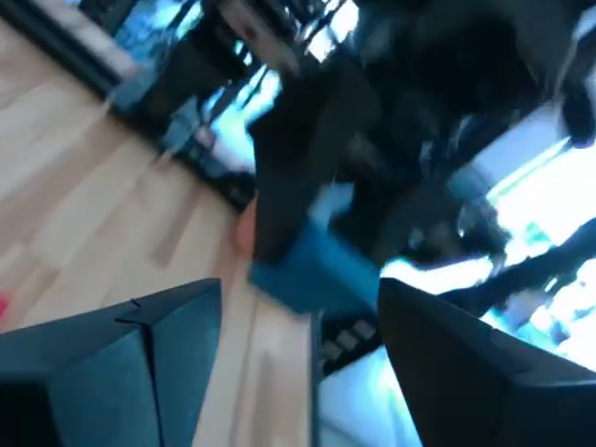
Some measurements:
What's the camera's distance to the point at (160, 168)?
1. 84.9 cm
2. 56.9 cm
3. 38.2 cm
4. 126.5 cm
Answer: 2
How far is the point at (126, 260) away from the point at (275, 245)?
1. 11.4 cm
2. 19.2 cm
3. 32.3 cm
4. 6.8 cm
Answer: 3
How long would a straight line from the point at (503, 246) to the point at (70, 306) be?
1. 68.4 cm
2. 33.4 cm
3. 8.0 cm
4. 16.3 cm
Answer: 2
Which has the larger depth value, the point at (126, 260) or the point at (446, 271)?
1. the point at (446, 271)
2. the point at (126, 260)
Answer: 2
what is distance between the point at (446, 271) and the point at (160, 168)
1. 138.5 cm
2. 45.3 cm
3. 242.0 cm
4. 79.2 cm
Answer: 2
Distance of the point at (70, 306) from the lens?
1. 7.1 cm
2. 15.4 cm
3. 33.5 cm
Answer: 3
distance from camera to the point at (275, 245)?
1. 14.6 cm
2. 8.3 cm
Answer: 1
